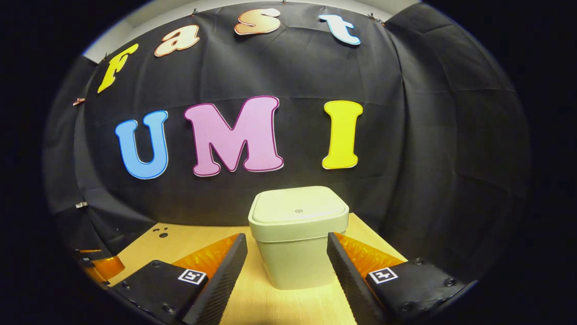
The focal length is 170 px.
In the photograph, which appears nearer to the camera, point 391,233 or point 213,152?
point 213,152

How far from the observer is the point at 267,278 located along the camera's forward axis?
38.8cm

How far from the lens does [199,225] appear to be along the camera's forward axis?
695mm

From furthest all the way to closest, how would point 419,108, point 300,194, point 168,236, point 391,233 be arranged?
point 391,233 > point 168,236 > point 419,108 > point 300,194

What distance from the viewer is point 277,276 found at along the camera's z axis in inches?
11.45

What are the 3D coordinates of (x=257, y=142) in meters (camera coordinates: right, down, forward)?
(-0.107, -0.078, 0.569)

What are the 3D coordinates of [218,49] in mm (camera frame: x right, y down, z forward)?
(-267, -494, 447)

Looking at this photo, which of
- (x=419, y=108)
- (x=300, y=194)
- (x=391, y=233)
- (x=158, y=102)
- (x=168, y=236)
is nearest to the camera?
(x=300, y=194)

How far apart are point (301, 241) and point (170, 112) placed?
64.9 cm

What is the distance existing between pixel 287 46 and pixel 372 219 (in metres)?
0.96

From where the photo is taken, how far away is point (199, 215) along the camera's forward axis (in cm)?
66.2

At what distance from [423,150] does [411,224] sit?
1.258 ft

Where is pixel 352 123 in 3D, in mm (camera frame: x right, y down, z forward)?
(244, -169, 578)

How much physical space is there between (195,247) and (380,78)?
1.14 meters

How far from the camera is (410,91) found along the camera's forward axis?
1.709 feet

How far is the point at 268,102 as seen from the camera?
536 mm

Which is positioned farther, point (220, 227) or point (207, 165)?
point (220, 227)

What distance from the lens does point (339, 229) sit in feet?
0.89

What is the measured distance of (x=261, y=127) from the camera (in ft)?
1.82

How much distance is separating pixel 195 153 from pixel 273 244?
479mm

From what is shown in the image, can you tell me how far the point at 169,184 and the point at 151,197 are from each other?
0.17m

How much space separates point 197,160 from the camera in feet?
1.84

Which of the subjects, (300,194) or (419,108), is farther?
(419,108)
